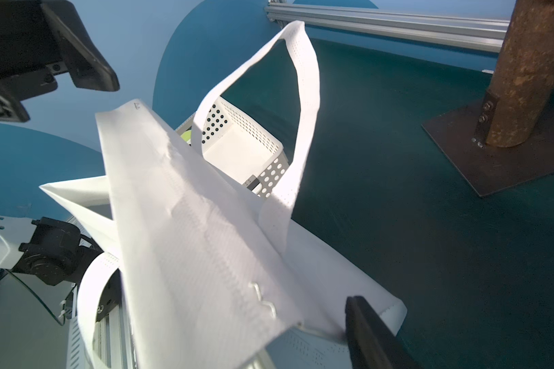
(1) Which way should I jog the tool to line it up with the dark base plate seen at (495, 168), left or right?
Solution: right
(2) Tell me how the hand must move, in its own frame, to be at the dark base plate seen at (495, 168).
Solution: right 276 mm / down 31 mm / forward 221 mm
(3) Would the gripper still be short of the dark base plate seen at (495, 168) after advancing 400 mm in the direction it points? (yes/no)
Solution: no
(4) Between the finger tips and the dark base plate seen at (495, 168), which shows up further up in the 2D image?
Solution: the dark base plate seen at (495, 168)
